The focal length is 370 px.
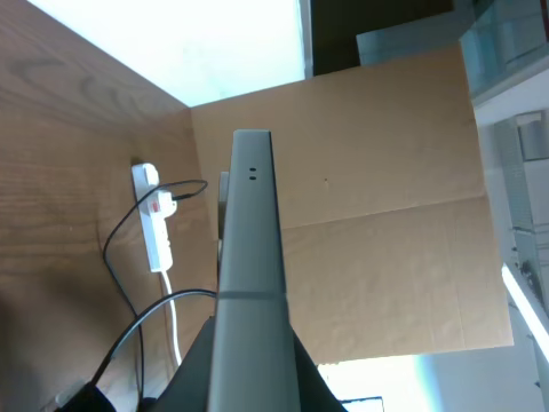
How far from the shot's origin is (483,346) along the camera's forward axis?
997 millimetres

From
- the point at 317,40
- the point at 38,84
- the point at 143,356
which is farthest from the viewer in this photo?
the point at 317,40

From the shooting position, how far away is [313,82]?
3.386 ft

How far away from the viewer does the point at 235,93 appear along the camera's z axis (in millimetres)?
1061

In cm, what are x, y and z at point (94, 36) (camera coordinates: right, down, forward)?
(-30.7, -28.9, 61.5)

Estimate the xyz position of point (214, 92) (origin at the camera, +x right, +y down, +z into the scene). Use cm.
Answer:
(-16.7, -31.4, 102.0)

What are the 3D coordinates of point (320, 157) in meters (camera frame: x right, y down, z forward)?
(0.126, -0.134, 1.033)

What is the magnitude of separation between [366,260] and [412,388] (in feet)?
9.92

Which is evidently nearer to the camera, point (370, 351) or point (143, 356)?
point (143, 356)

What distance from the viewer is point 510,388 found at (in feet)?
10.90

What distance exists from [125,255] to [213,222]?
0.54 meters

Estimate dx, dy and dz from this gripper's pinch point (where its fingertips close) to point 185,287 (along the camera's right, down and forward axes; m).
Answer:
(-0.201, 0.155, 0.755)

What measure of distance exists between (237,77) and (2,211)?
68.1cm

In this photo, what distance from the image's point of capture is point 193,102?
107.5cm

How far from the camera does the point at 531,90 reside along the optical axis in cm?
251.5

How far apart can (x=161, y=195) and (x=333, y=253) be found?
1.765 ft

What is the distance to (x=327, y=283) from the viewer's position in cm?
104.7

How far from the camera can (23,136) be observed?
434mm

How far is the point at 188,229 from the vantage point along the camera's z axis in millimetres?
934

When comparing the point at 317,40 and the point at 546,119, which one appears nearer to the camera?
the point at 317,40

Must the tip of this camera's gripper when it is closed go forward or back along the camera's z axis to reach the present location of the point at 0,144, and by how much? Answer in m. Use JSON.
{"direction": "forward", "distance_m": 0.304}

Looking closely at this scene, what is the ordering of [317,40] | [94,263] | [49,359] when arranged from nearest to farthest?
[49,359]
[94,263]
[317,40]

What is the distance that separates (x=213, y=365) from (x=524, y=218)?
11.747ft

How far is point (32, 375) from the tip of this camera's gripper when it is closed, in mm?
417

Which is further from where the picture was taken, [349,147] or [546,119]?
[546,119]

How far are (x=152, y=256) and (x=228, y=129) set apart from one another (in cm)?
50.9

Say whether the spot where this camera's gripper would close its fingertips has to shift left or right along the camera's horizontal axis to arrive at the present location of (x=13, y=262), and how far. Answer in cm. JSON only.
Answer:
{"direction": "left", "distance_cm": 27.8}
